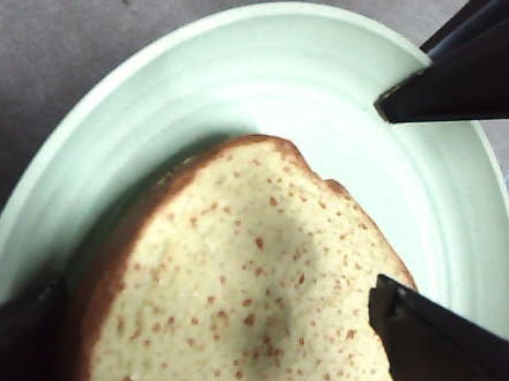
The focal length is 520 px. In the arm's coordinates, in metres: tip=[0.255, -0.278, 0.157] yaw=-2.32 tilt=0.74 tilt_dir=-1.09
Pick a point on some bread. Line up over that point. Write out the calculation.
Bread: pixel (220, 343)
Going straight down, the gripper lands at: (219, 293)
Error right in the picture ≈ 0.000 m
Error up in the picture ≈ -0.012 m
Picture right, in the arm's axes = (cos(yaw), sin(yaw)) = (cos(-2.32), sin(-2.32)) = (-0.681, -0.732)
Picture up, in the arm's axes = (-sin(yaw), cos(yaw)) = (0.732, -0.681)
Move = error right × picture right + error up × picture up = 0.000 × (-0.681, -0.732) + (-0.012) × (0.732, -0.681) = (-0.009, 0.008) m
Goal = tip + move = (0.255, -0.278) + (-0.009, 0.008) = (0.246, -0.270) m
Distance to move = √((-0.009)² + 0.008²) = 0.012 m
Lined up before moving (within 0.02 m)? 0.012 < 0.02, so yes
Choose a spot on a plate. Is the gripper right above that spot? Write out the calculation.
Plate: pixel (297, 72)
Going straight down, the gripper lands at: (219, 293)
Error right in the picture ≈ 0.026 m
Error up in the picture ≈ 0.069 m
Picture right, in the arm's axes = (cos(yaw), sin(yaw)) = (cos(-2.32), sin(-2.32)) = (-0.681, -0.732)
Picture up, in the arm's axes = (-sin(yaw), cos(yaw)) = (0.732, -0.681)
Move = error right × picture right + error up × picture up = 0.026 × (-0.681, -0.732) + 0.069 × (0.732, -0.681) = (0.033, -0.066) m
Goal = tip + move = (0.255, -0.278) + (0.033, -0.066) = (0.288, -0.344) m
Distance to move = √(0.033² + (-0.066)²) = 0.074 m
Lined up (within 0.02 m)? 0.074 ≥ 0.02, so no
